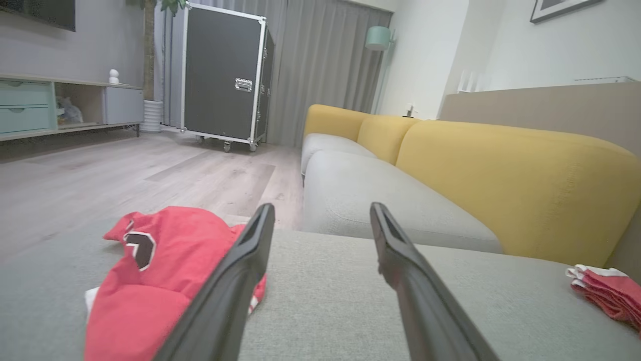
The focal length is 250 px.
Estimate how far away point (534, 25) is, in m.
1.388
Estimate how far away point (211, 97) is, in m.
2.347
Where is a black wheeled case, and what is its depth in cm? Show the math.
Location: (225, 75)
Edge pixels: (184, 75), (263, 83)
Size in pixels = √((263 - 184)² + (83 - 75)²) = 79 px
Physical size ≈ 73.8 cm
Depth = focal length · physical size / size in pixels = 250 · 73.8 / 79 = 233.5 cm
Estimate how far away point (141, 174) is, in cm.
154.0
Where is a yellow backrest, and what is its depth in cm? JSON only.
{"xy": [500, 181], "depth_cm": 82.7}
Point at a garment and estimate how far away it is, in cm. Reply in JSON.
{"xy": [165, 261], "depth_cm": 25.0}
